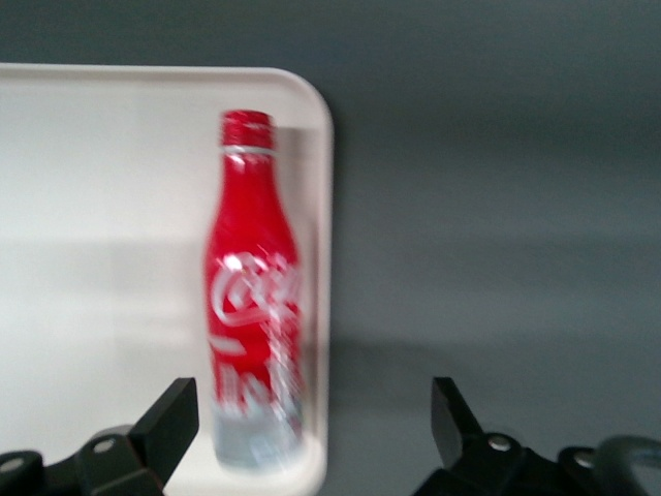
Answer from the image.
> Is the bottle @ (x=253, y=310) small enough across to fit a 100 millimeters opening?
Yes
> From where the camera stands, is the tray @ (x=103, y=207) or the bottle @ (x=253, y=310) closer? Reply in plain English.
The bottle is nearer.
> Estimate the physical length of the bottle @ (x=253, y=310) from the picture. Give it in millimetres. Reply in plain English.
Somewhere around 192 millimeters.
